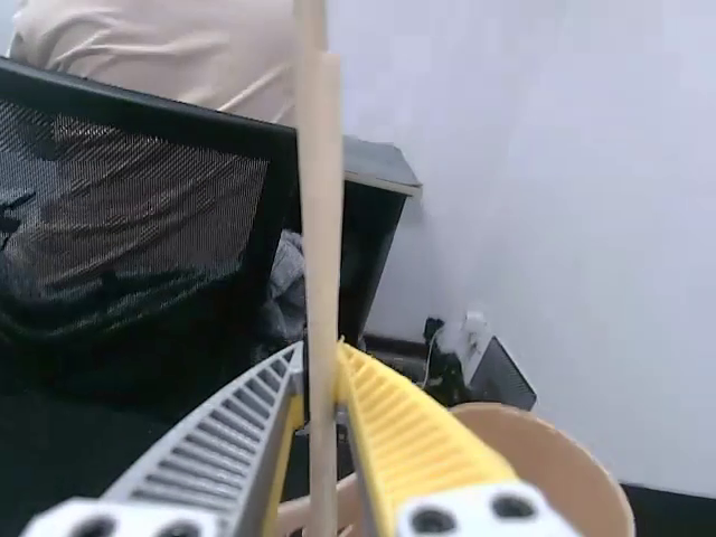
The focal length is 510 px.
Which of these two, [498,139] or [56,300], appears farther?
[498,139]

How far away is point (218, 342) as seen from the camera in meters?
0.665

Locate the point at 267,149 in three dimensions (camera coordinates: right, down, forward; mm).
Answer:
(-75, -108, 488)

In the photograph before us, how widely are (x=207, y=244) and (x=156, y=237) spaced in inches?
2.20

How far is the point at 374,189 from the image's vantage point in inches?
56.19

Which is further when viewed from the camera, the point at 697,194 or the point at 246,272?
the point at 697,194

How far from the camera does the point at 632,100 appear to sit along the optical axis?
3.361 feet

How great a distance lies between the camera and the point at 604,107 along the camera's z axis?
3.601 ft

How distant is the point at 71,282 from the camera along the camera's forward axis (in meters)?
0.593

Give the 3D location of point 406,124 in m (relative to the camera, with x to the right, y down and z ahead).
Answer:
(0.180, -0.407, 1.516)

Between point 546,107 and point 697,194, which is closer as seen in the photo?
point 697,194

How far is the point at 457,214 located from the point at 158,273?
3.650ft

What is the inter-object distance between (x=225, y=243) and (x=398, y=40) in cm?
110.0

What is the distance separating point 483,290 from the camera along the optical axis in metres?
1.476

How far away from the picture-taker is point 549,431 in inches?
8.46

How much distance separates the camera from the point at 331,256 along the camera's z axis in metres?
0.123

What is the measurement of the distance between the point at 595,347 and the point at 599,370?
0.047 meters
